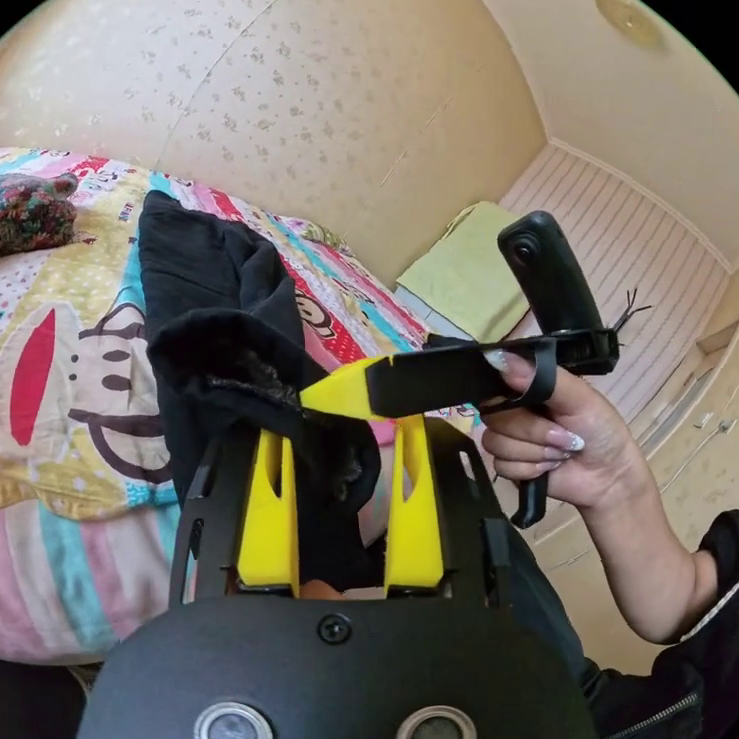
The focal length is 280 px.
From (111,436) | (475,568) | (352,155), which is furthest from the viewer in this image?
(352,155)

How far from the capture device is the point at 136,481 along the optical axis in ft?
0.429

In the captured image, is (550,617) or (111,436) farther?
(550,617)

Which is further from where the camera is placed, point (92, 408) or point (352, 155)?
point (352, 155)

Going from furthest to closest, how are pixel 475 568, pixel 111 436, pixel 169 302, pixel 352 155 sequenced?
pixel 352 155 → pixel 169 302 → pixel 111 436 → pixel 475 568

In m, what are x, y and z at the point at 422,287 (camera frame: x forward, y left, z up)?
(2.531, -0.485, 0.753)

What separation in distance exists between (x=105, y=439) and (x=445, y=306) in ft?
8.234

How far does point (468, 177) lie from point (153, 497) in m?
2.909

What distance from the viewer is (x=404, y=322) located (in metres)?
1.193

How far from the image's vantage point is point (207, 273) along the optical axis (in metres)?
0.430

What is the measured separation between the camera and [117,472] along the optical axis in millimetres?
125

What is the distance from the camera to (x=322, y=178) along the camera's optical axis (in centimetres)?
160.1

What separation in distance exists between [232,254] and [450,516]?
677 millimetres

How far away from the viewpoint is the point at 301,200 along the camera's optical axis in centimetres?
164.1

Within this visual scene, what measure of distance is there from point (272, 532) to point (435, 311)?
2.535m

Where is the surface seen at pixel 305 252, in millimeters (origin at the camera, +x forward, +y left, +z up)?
(1228, 283, 542)

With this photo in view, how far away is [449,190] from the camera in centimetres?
218.4

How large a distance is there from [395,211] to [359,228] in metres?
0.336

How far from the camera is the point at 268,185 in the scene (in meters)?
1.450

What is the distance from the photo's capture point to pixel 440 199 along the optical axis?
7.248ft

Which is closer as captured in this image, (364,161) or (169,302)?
(169,302)

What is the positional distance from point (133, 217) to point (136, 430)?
1.955 ft

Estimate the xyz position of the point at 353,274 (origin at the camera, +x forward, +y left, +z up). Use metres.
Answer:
(1.431, 0.077, 0.493)
